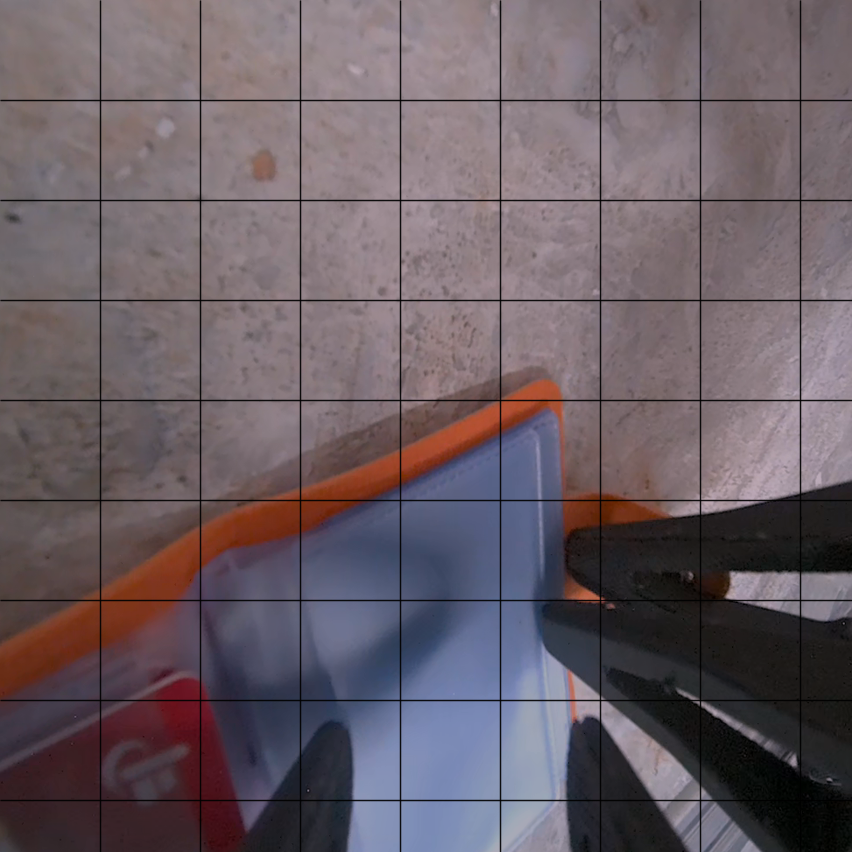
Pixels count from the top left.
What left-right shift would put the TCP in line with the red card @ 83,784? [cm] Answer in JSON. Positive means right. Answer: {"right_cm": -4.3}
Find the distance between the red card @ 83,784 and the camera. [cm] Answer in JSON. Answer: {"result_cm": 6.9}
